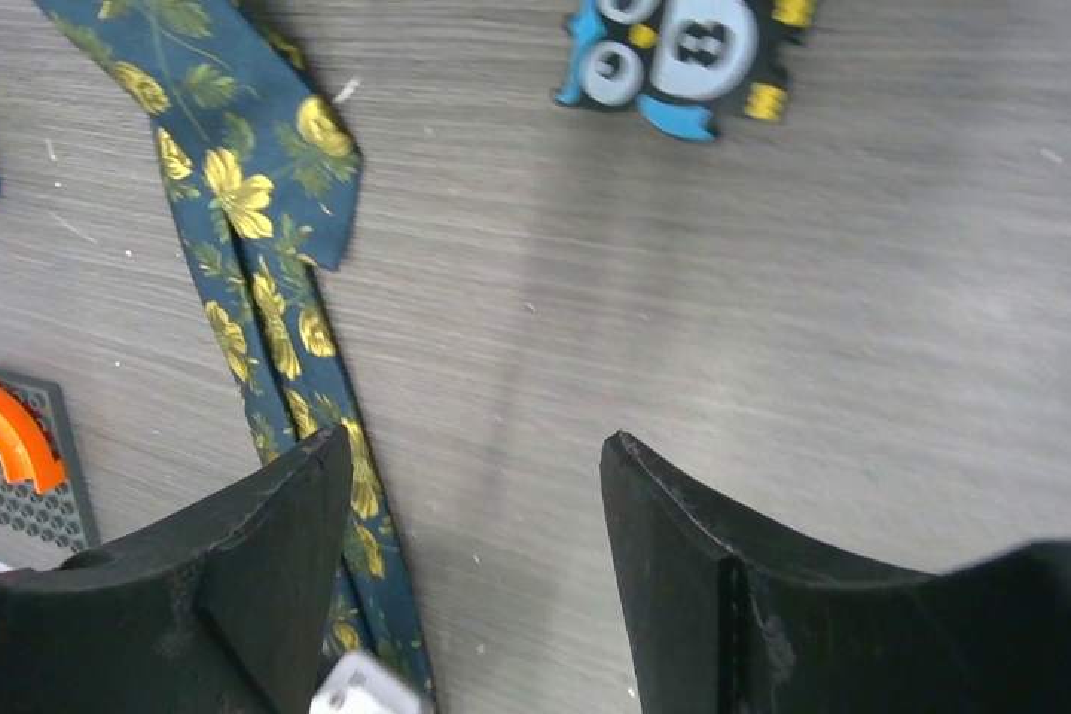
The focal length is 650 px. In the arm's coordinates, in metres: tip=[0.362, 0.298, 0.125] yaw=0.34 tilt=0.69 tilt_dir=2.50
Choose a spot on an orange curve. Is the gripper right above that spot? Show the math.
Orange curve: pixel (2, 423)
Spot straight below the gripper: (600, 330)
Offset right in the image: about -0.365 m
Offset up in the image: about -0.094 m
Image right, in the arm's axes = (cos(yaw), sin(yaw)) = (cos(0.34), sin(0.34)) = (0.943, 0.333)
Image up, in the arm's axes = (-sin(yaw), cos(yaw)) = (-0.333, 0.943)
Move = offset right * image right + offset up * image up = -0.365 * (0.943, 0.333) + (-0.094) * (-0.333, 0.943) = (-0.313, -0.210) m
Target = tip + move = (0.362, 0.298) + (-0.313, -0.210) = (0.049, 0.088) m
Length of the move = sqrt((-0.313)^2 + (-0.210)^2) = 0.377 m
Lined up (within 0.02 m)? 0.377 >= 0.02, so no
